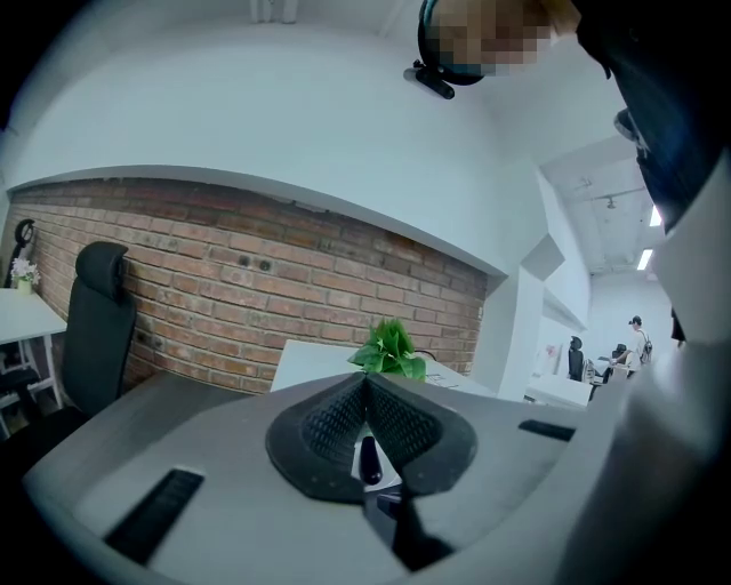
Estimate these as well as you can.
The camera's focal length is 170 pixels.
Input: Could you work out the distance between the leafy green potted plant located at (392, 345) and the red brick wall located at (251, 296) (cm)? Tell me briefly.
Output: approx 44.6 cm
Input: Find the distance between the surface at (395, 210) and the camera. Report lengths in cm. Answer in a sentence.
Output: I'd say 49.7 cm.
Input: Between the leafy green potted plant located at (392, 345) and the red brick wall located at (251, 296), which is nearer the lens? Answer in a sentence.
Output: It looks like the leafy green potted plant is nearer.
